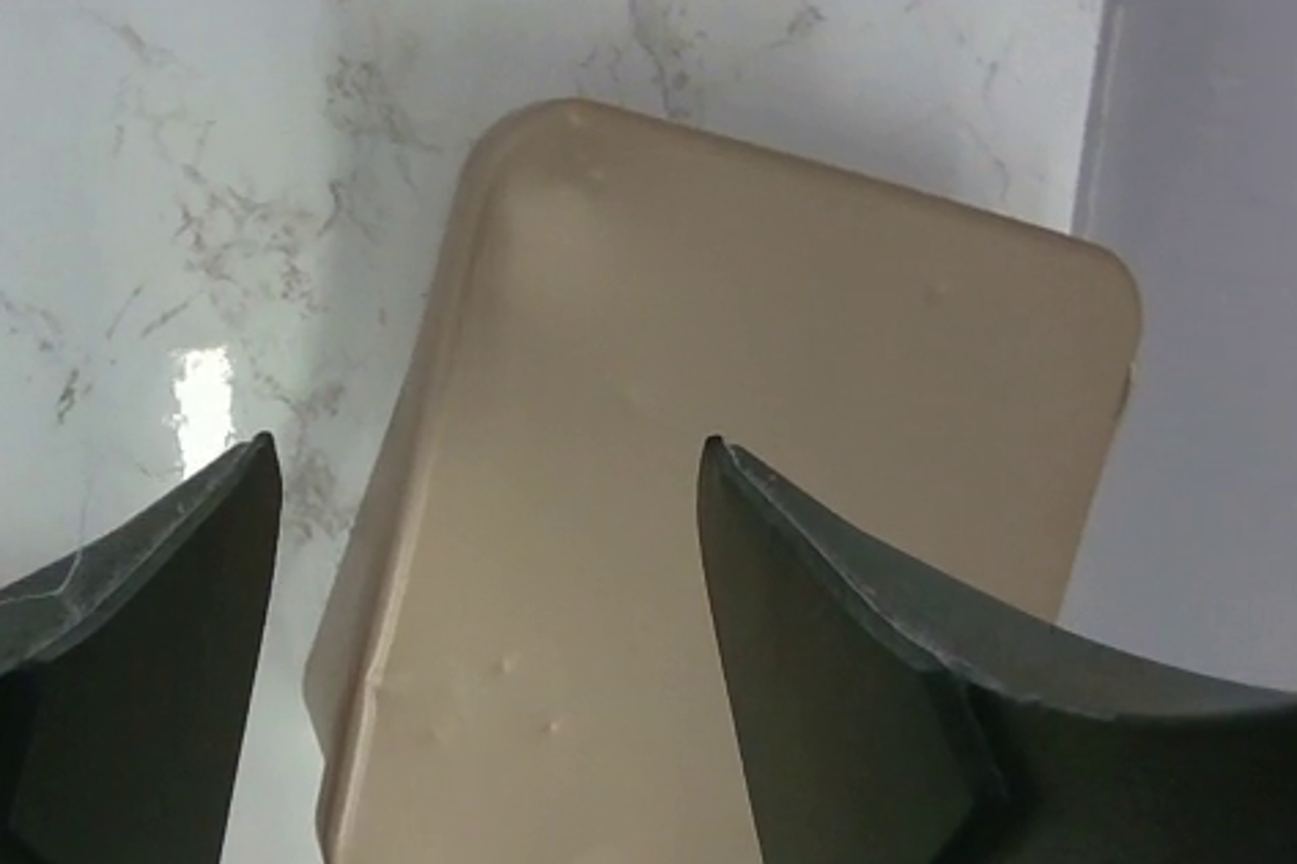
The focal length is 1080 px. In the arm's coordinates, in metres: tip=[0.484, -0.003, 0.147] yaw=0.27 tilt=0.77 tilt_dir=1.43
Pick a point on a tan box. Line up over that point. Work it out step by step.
Tan box: pixel (656, 286)
Where the gripper would land: (299, 315)
Gap right in the image ~ 0.063 m
Gap up in the image ~ 0.013 m
Image right, in the arm's axes = (cos(yaw), sin(yaw)) = (cos(0.27), sin(0.27)) = (0.964, 0.267)
Image up, in the arm's axes = (-sin(yaw), cos(yaw)) = (-0.267, 0.964)
Move = gap right * image right + gap up * image up = 0.063 * (0.964, 0.267) + 0.013 * (-0.267, 0.964) = (0.057, 0.029) m
Target = tip + move = (0.484, -0.003) + (0.057, 0.029) = (0.541, 0.026) m
Length of the move = sqrt(0.057**2 + 0.029**2) = 0.064 m
Lined up to begin with (within 0.02 m)? 0.064 >= 0.02, so no
